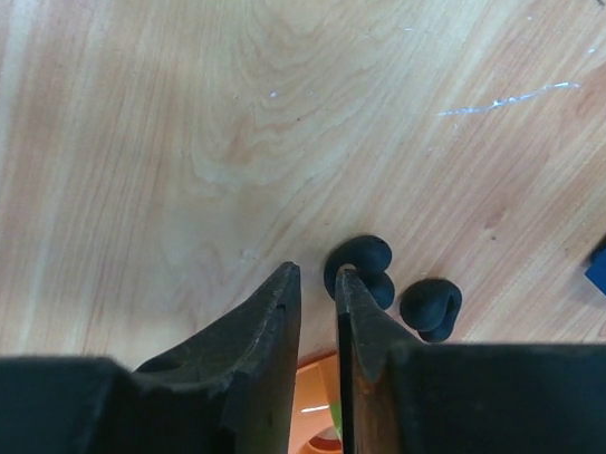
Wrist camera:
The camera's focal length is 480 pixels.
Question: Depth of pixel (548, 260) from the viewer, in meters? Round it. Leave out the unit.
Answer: 0.18

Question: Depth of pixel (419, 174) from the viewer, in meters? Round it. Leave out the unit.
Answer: 0.14

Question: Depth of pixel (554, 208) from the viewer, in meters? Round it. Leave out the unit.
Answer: 0.16

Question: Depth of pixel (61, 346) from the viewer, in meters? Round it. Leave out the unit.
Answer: 0.15

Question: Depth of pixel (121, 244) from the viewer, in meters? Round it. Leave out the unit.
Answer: 0.14

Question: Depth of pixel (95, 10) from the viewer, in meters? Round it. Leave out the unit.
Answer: 0.10

